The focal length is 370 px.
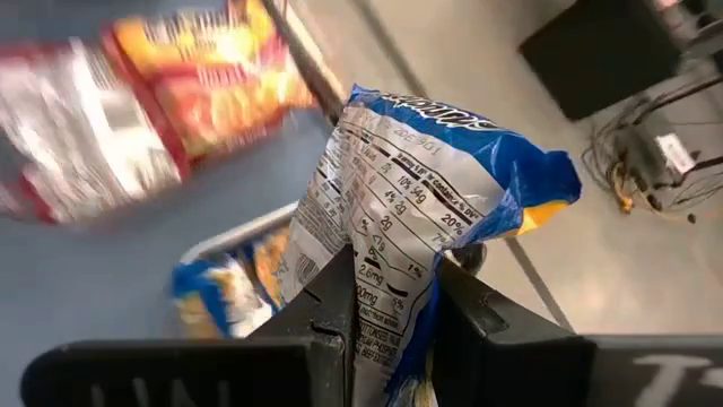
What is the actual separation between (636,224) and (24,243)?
292.4cm

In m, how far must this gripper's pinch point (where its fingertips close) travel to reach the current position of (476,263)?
0.330

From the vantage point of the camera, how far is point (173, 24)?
27.5 centimetres

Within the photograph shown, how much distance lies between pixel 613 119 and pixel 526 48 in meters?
0.946

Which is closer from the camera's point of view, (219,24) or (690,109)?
(219,24)

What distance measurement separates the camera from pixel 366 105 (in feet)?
0.373

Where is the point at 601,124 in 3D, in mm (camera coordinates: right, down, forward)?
(1640, -523, 2477)

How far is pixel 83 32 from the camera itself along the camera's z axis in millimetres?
318

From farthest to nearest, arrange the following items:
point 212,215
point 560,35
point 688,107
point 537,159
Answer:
point 688,107 → point 560,35 → point 212,215 → point 537,159

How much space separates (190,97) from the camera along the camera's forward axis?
0.269m

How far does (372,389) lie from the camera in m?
0.091

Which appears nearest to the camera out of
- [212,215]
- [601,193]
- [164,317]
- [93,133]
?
[93,133]

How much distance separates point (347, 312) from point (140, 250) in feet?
0.950

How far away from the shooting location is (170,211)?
0.314 m

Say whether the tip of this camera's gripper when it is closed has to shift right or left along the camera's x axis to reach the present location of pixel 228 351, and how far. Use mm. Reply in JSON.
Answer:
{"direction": "left", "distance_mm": 23}

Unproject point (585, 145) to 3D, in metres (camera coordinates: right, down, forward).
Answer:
(1.427, -0.358, 2.308)

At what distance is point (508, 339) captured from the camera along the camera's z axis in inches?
2.27

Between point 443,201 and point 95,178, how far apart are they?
25.9cm

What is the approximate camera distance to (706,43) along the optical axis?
6.571 feet

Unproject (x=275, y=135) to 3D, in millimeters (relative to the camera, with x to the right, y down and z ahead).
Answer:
(-87, -69, 380)

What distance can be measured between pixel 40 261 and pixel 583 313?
7.209 ft

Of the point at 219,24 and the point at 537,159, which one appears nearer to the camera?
the point at 537,159

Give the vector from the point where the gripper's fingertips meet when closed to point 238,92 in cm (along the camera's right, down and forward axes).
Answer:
(-10.5, -10.4, 17.8)

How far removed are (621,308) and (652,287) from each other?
15.35 inches

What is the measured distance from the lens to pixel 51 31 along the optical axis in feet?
1.007

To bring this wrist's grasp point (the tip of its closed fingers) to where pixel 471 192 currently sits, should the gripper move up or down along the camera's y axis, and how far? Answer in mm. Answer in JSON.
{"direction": "up", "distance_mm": 21}

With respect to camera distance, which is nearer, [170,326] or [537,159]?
[537,159]
